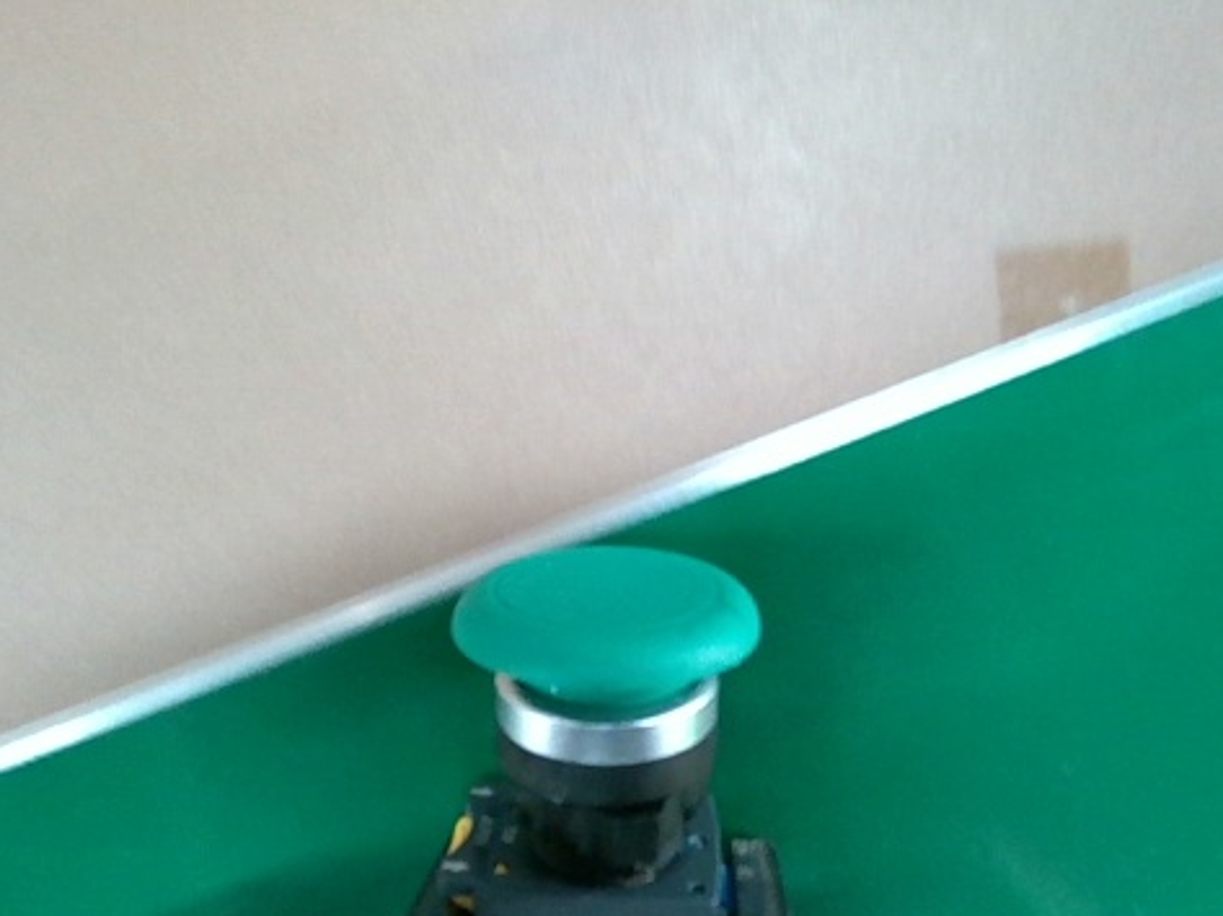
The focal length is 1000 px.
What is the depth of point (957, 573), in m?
0.156
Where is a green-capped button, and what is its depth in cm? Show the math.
Position in the image: (614, 630)
Opposite edges: (453, 630), (758, 630)
Span in the image = 758 - 453 = 305 px
Physical span ≈ 3.8 cm
Distance from the camera = focal length * physical span / span in the image = 1000 * 3.8 / 305 = 12.5 cm
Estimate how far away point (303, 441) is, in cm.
21.7
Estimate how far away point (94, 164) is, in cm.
20.6
